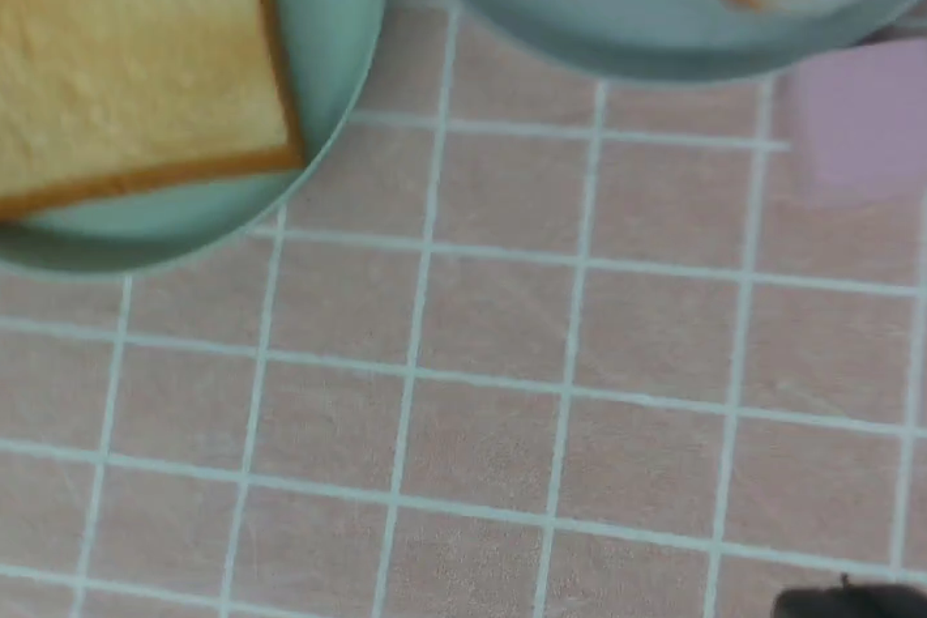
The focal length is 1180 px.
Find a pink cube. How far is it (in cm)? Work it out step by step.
Pixel: (871, 110)
Edge pixels: (858, 48), (882, 200)
Apparent size = √((882 − 858)² + (200 − 48)²) = 154 px
Physical size ≈ 4.2 cm
Depth = focal length × physical size ÷ apparent size = 1180 × 4.2 ÷ 154 = 32.2 cm
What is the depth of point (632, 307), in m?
0.355
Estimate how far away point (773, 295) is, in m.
0.348
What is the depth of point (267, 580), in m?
0.368
